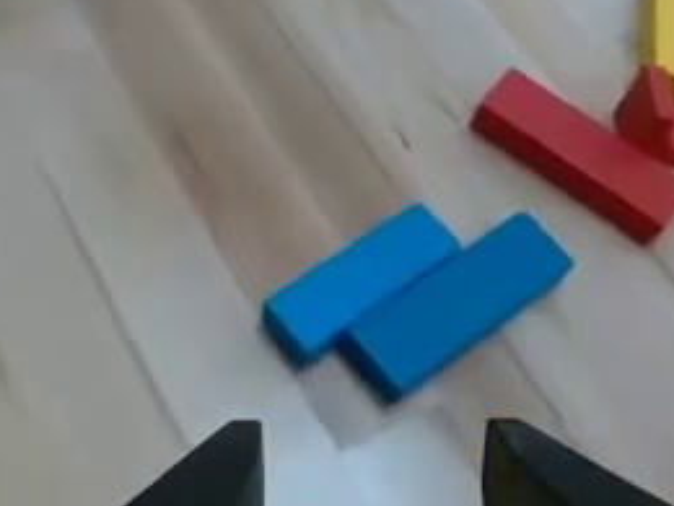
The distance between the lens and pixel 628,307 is 13 inches.
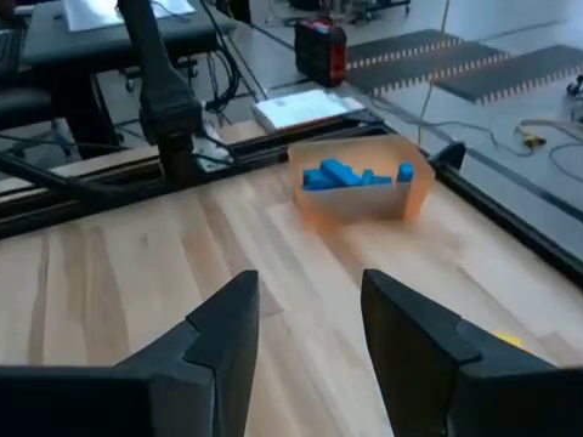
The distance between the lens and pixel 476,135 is 99 inches.
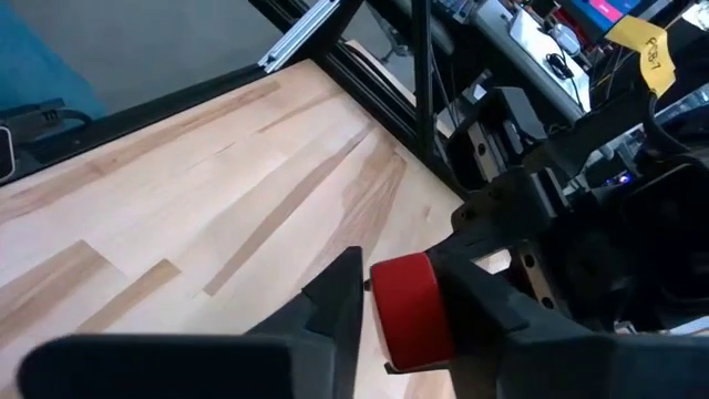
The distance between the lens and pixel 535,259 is 6 inches.
